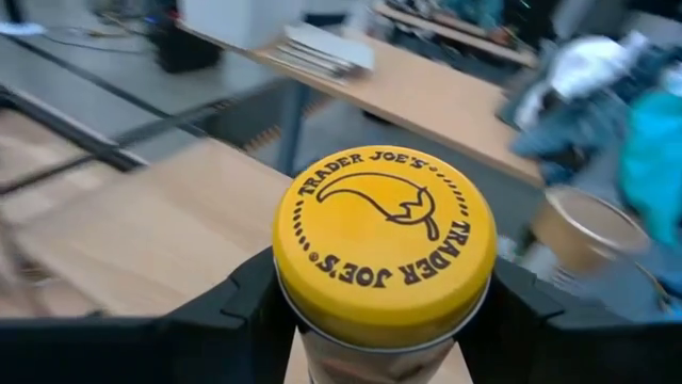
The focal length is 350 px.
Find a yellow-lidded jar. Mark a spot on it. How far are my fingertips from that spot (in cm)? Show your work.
Where the fingertips would meet: at (373, 248), depth: about 10.9 cm
Yellow-lidded jar: at (385, 248), depth: about 7.1 cm
Ahead = object depth - fingertip depth = 7.1 - 10.9 = -3.8 cm
Right of the fingertips: about -0.1 cm
Down from the fingertips: about -0.6 cm
Straight-line distance = sqrt(ahead^2 + right^2 + down^2) = sqrt((-3.8)^2 + (-0.1)^2 + (-0.6)^2) = 3.8 cm
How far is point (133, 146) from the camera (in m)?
1.820
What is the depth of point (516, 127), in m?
1.102
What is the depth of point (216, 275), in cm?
25.3
